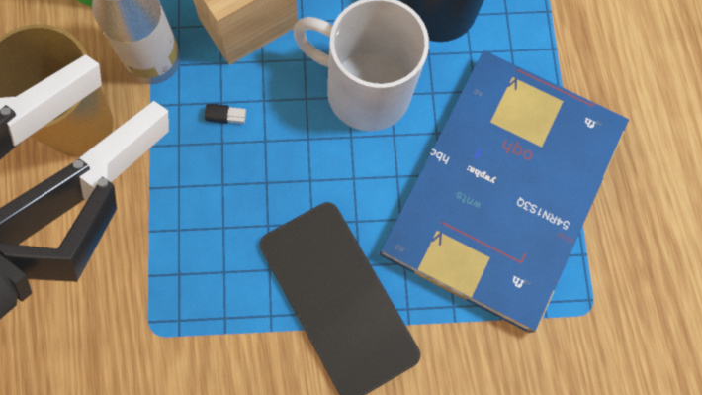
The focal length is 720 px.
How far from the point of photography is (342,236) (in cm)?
61.1

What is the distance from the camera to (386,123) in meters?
0.63

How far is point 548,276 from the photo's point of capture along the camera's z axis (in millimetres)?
598

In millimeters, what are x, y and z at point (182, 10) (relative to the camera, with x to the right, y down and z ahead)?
(-158, -175, 662)

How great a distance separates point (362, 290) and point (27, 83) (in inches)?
12.86

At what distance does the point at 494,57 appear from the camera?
641mm

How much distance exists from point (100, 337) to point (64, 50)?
9.27 inches

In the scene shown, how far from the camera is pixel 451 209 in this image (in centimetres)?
60.7

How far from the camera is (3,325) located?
0.59 metres

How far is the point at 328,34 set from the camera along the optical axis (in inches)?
22.46

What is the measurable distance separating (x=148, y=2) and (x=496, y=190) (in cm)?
32.1

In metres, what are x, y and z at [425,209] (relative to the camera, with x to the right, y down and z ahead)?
(0.062, 0.010, 0.606)

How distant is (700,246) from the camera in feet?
2.08

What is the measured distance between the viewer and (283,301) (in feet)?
1.98

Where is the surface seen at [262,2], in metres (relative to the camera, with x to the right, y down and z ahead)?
(-0.073, -0.160, 0.584)

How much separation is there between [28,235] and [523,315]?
402 mm

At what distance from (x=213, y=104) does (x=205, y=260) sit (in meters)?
0.14
